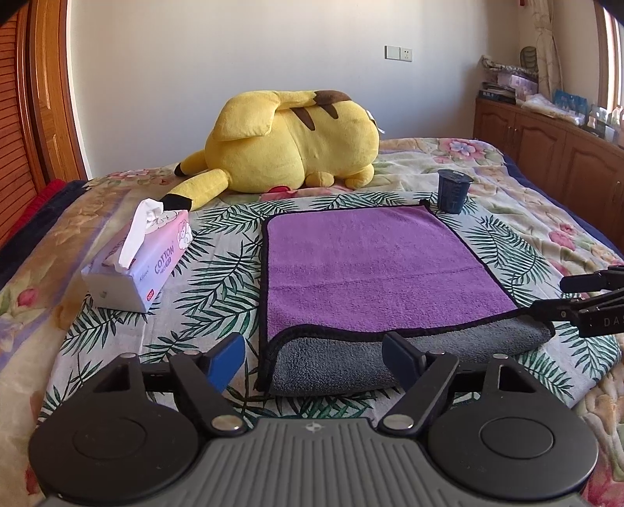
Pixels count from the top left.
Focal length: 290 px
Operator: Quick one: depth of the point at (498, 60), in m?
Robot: 1.26 m
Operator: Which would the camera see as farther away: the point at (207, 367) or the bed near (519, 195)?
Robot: The bed near (519, 195)
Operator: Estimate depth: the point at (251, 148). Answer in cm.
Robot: 52 cm
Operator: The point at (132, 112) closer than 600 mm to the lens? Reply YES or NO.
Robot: NO
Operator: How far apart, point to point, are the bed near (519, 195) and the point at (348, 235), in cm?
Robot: 57 cm
